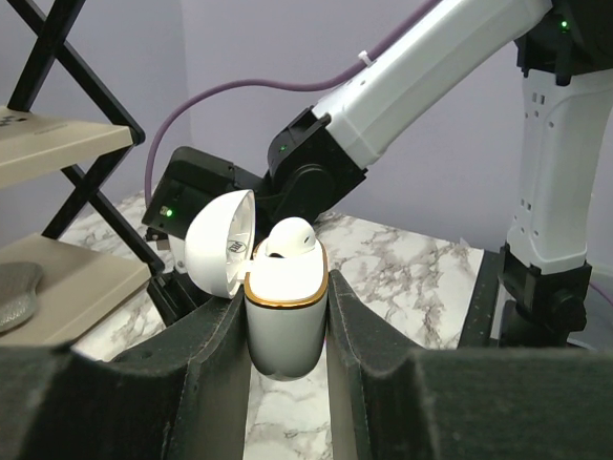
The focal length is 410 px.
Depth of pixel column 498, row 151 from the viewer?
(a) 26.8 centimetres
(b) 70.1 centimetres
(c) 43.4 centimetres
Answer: b
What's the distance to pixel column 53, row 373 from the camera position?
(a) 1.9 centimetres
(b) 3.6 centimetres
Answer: b
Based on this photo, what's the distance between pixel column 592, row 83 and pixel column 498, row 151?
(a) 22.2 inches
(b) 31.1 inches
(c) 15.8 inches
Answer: c
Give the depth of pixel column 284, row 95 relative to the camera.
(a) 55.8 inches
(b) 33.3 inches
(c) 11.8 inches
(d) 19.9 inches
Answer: b
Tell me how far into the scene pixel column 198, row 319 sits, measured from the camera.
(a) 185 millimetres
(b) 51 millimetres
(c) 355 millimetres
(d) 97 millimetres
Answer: d
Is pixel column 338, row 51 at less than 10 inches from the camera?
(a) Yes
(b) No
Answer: b
